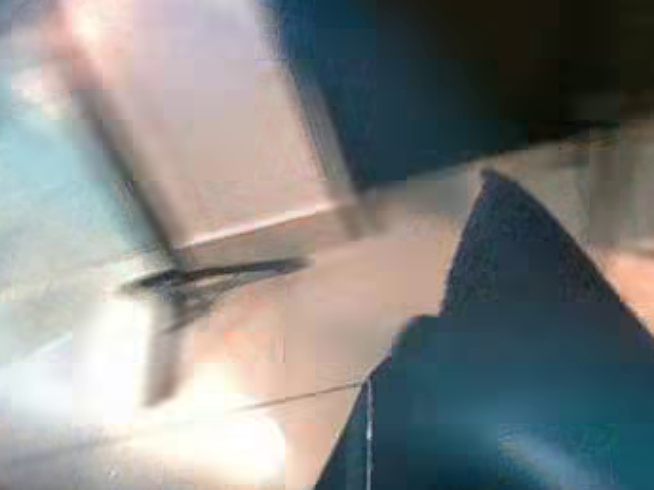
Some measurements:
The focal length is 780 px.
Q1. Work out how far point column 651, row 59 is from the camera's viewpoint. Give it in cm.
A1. 83.9

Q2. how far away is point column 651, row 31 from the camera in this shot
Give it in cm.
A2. 82.1

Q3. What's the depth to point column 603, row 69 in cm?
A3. 87.5

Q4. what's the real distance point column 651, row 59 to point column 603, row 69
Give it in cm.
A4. 5.4

